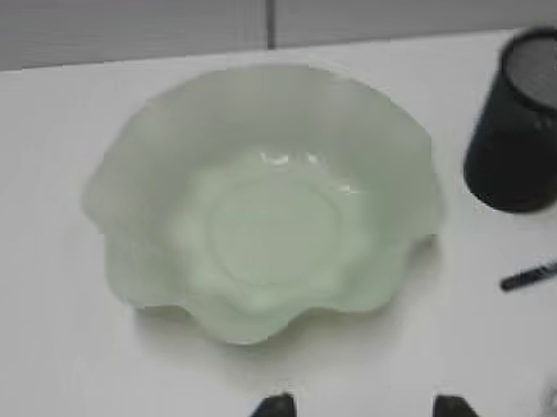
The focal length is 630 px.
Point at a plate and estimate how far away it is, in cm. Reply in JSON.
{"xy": [261, 200], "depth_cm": 44.3}
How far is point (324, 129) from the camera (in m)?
0.450
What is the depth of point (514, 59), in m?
0.403
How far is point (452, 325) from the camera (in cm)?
39.8
